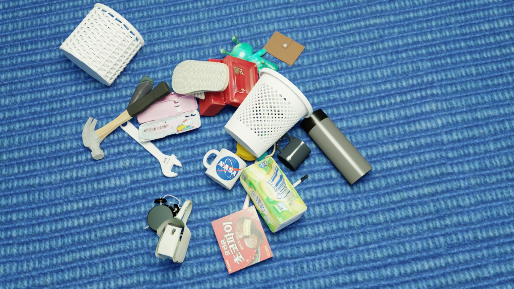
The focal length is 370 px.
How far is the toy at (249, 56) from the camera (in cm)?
123.2
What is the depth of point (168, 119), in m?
1.158
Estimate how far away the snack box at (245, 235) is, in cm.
106.6
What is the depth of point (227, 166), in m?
1.062
